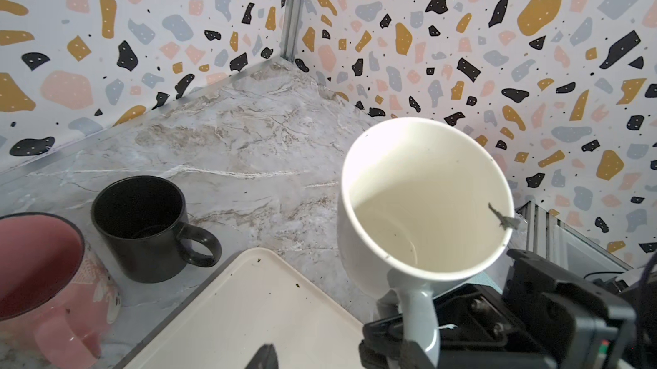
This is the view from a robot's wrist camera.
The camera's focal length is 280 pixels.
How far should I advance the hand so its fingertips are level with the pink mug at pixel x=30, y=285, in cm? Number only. 14.6
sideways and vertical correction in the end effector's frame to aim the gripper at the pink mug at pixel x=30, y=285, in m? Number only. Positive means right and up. -0.291, -0.098
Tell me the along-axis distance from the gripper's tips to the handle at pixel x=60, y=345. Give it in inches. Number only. 3.2
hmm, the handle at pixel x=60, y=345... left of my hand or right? left
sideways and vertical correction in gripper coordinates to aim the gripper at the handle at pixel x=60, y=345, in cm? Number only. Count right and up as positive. -20.3, -9.2
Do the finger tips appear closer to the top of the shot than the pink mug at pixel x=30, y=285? no
